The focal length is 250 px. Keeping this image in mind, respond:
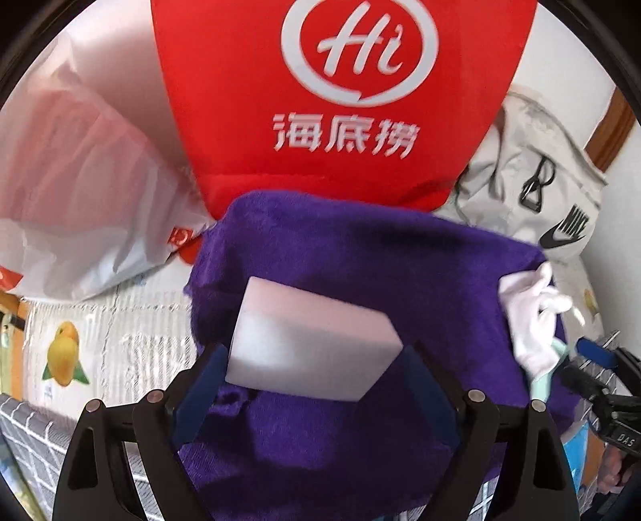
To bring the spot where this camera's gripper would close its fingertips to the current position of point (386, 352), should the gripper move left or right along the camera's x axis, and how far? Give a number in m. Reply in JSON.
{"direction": "right", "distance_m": 0.033}

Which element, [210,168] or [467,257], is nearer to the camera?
[210,168]

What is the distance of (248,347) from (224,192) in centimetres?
13.2

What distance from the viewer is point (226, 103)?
111mm

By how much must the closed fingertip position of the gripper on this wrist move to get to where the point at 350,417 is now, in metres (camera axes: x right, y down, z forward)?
(0.022, 0.055, 0.011)

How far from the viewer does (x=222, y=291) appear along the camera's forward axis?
14.1 centimetres

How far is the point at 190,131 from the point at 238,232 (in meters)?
0.081

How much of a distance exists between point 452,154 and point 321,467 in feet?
0.793

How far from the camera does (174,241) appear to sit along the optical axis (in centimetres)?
18.4

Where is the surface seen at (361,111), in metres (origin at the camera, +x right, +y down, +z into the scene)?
(0.027, -0.102, 0.123)

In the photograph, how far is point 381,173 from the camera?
170 mm

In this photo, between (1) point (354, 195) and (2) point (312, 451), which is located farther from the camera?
(1) point (354, 195)

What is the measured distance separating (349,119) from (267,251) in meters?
0.111

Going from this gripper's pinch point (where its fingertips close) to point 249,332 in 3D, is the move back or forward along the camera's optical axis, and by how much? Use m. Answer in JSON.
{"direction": "back", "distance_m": 0.027}

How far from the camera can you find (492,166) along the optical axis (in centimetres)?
18.2

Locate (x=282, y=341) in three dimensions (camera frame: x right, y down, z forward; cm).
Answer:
(-1.5, 2.7, 10.3)

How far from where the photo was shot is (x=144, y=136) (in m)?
0.126

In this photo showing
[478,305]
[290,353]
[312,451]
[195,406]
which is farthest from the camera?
[478,305]

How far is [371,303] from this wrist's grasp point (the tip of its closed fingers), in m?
0.068

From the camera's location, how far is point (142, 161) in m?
0.129

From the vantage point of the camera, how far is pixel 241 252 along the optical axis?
0.169 meters

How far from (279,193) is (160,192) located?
0.317 feet

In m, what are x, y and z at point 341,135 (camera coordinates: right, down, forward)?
(0.016, -0.092, 0.138)

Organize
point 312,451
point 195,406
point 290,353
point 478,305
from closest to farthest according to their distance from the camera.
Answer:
point 195,406, point 290,353, point 312,451, point 478,305

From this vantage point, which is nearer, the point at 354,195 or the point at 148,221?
the point at 148,221

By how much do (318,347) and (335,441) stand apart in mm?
82

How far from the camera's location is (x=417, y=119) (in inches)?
4.98
